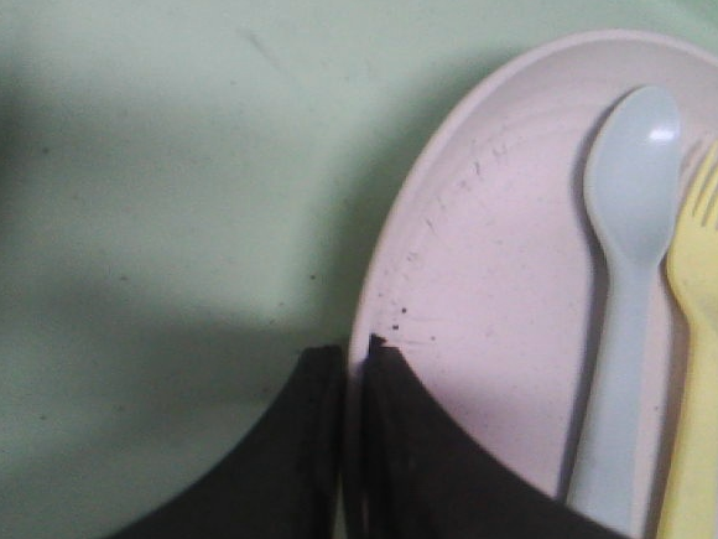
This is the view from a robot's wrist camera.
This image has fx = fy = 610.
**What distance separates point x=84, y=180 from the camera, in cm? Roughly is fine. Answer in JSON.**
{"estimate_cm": 12}

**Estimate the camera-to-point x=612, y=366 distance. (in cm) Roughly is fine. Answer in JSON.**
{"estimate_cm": 18}

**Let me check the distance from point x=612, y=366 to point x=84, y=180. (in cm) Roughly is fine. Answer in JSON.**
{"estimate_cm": 15}

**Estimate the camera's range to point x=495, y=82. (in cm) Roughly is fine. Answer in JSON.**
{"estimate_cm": 14}

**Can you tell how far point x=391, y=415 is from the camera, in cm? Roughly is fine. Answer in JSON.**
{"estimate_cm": 9}

